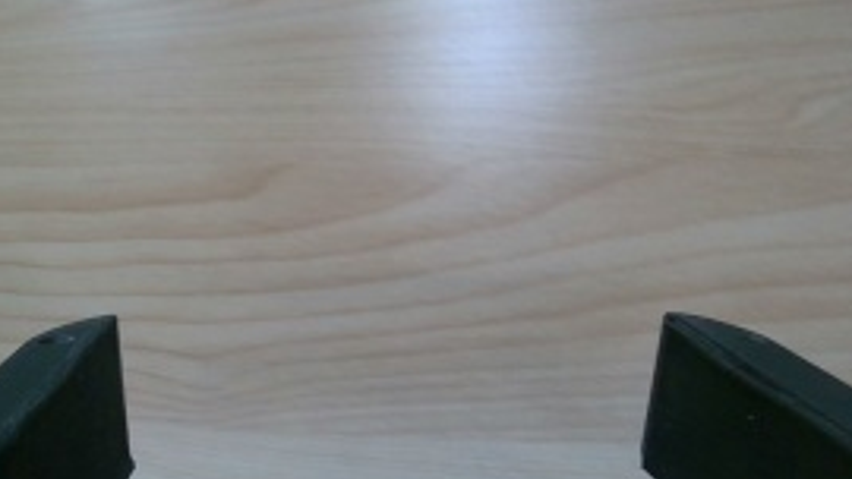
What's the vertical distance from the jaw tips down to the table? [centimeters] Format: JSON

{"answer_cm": 4}

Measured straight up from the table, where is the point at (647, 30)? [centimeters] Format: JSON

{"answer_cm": 0}

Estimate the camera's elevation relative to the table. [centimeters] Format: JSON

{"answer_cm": 14}

